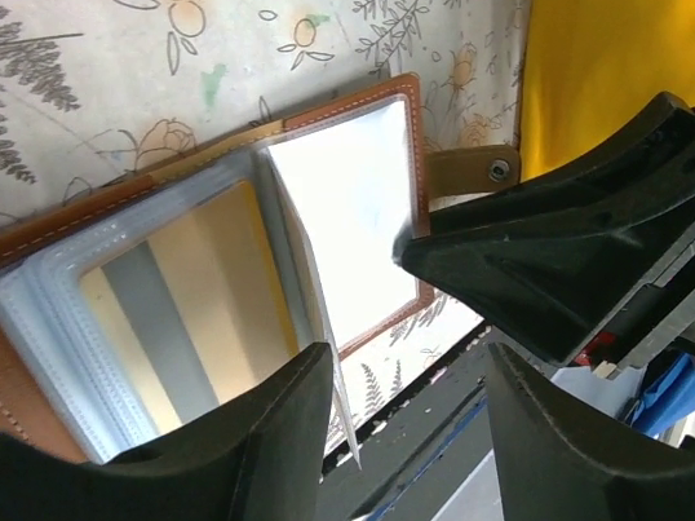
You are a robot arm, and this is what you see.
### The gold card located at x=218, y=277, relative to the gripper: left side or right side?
left

